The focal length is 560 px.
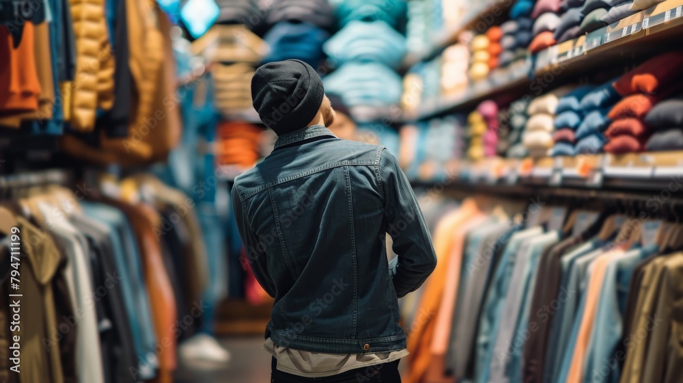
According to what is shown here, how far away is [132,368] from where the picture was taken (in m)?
2.40

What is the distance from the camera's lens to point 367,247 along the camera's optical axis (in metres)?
1.35

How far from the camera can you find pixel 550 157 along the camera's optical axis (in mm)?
2322

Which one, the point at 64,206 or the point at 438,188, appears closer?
the point at 64,206

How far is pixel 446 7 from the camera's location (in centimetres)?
352

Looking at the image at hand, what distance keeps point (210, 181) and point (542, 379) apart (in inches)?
123

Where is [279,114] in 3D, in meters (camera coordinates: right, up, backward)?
(-0.15, 0.18, -1.33)

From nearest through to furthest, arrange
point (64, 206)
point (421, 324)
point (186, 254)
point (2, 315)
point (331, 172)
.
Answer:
point (331, 172), point (2, 315), point (64, 206), point (421, 324), point (186, 254)

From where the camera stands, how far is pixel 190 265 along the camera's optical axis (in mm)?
3854

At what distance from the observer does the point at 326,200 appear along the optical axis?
1.34 meters

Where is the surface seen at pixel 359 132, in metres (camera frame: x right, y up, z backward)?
(0.14, 0.45, -4.24)

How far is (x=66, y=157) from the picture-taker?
310cm

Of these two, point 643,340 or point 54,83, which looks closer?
point 643,340

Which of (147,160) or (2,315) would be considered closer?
(2,315)

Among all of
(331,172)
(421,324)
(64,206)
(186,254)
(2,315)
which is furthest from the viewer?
(186,254)

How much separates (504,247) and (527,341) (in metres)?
0.47

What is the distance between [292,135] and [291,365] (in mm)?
571

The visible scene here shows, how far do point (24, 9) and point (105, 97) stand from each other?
26.6 inches

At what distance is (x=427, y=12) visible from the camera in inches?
161

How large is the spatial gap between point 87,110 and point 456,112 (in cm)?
242

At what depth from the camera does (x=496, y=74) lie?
2830mm

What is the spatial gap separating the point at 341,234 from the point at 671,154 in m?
1.00

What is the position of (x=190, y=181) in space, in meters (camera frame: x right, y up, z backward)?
(-1.20, 0.08, -4.42)
